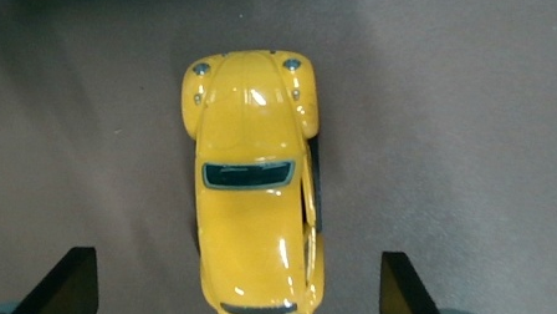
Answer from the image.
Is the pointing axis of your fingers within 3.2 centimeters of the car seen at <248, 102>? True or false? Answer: False.
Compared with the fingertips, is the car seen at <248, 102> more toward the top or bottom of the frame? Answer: Top.
